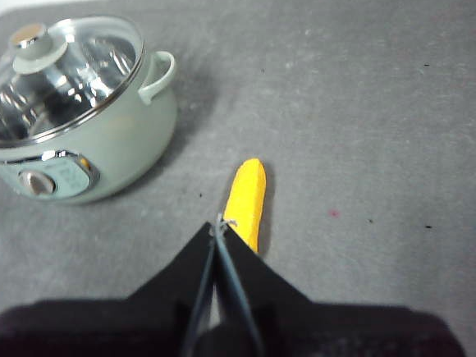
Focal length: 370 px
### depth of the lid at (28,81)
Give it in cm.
Maybe 52.4 centimeters.

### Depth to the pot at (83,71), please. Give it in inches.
I'd say 21.5 inches.

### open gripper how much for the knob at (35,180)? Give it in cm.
It's about 3.7 centimeters across.

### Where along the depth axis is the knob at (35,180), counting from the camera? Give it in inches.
About 16.1 inches.

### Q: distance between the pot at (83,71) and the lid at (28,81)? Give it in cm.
It comes to 7.5 centimeters.

